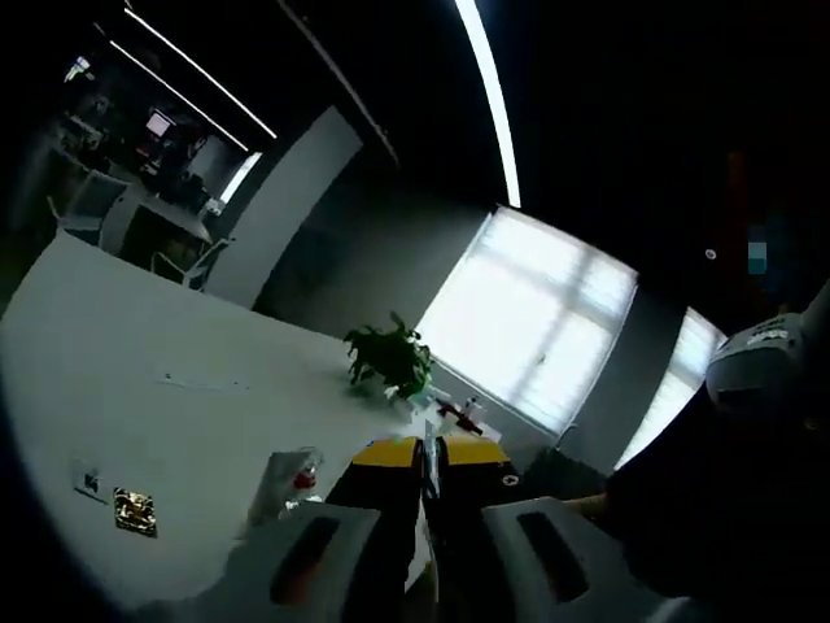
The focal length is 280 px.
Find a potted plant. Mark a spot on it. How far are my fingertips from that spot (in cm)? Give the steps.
Where the fingertips would meet: pixel (415, 417), depth ≈ 12.4 cm
Potted plant: pixel (393, 356), depth ≈ 110.9 cm
Ahead = object depth - fingertip depth = 110.9 - 12.4 = 98.5 cm
Right of the fingertips ≈ -10.7 cm
Down from the fingertips ≈ 13.3 cm
Straight-line distance = sqrt(ahead^2 + right^2 + down^2) = sqrt(98.5^2 + (-10.7)^2 + 13.3^2) = 100.0 cm
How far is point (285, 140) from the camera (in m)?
2.401
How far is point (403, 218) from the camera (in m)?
3.209
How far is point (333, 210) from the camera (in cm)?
362.3
